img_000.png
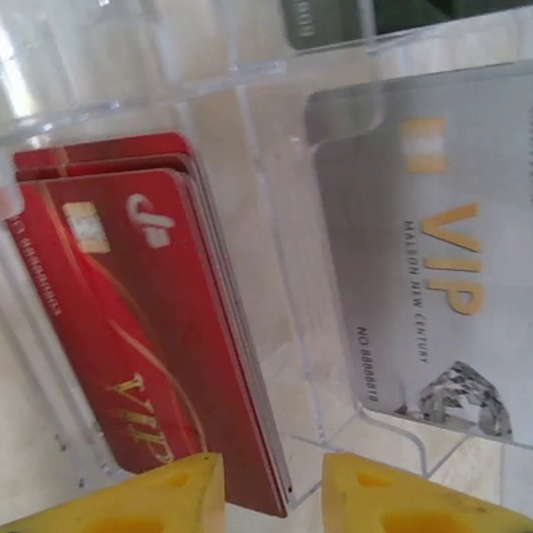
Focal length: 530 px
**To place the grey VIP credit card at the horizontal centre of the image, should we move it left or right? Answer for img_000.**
left

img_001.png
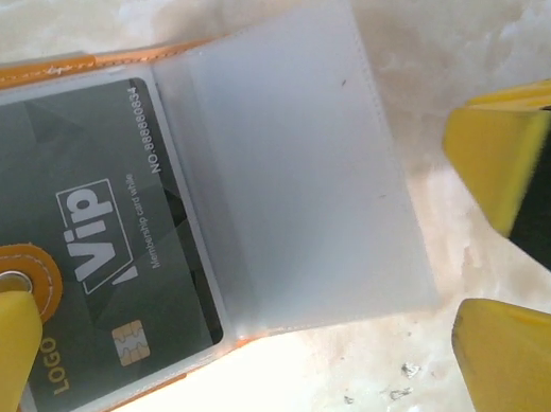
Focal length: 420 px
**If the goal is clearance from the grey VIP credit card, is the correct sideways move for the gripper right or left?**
right

